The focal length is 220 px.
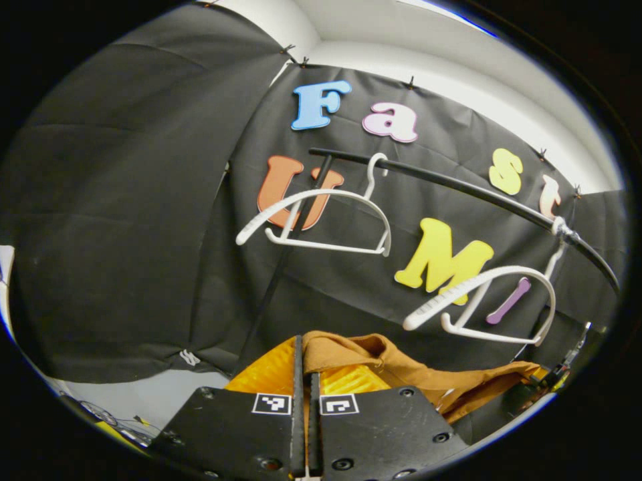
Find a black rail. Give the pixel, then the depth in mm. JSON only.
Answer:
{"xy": [470, 190], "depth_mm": 219}

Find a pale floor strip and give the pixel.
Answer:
(150,394)

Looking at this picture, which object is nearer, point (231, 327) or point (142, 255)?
point (142, 255)

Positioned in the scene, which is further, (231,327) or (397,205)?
(231,327)

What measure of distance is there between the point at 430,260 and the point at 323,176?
0.529m

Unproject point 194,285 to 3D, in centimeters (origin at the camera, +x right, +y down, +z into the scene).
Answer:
(-55.7, 22.8, 81.2)

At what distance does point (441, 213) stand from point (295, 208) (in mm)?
645

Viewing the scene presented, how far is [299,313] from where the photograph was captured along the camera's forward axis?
2.530 ft

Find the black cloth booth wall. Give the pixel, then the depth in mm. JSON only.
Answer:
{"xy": [136, 220], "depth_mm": 505}

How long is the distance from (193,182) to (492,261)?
3.834 feet

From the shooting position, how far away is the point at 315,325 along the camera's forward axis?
0.762 metres

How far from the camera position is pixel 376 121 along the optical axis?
27.95 inches

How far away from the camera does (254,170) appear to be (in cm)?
77.7

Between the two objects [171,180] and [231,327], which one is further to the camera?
[231,327]

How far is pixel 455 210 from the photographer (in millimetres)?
658

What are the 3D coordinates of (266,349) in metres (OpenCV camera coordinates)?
(-0.241, 0.561, 0.833)

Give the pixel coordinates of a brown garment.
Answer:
(416, 375)

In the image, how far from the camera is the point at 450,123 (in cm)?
66.0

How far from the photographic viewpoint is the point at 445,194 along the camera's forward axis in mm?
661

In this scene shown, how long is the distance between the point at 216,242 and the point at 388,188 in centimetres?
72.0

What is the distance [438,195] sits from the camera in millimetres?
667
